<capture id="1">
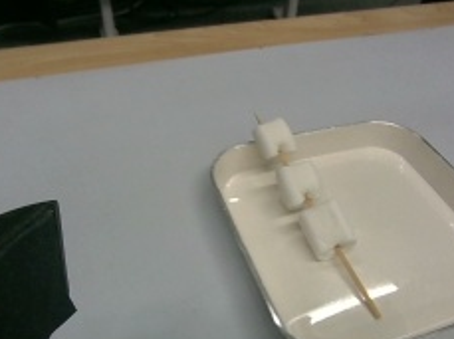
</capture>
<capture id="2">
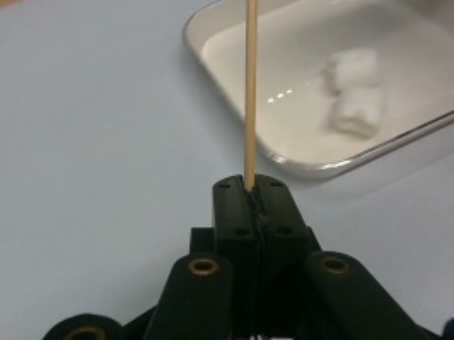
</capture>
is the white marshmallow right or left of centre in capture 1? Right.
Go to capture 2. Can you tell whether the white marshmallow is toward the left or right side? Right.
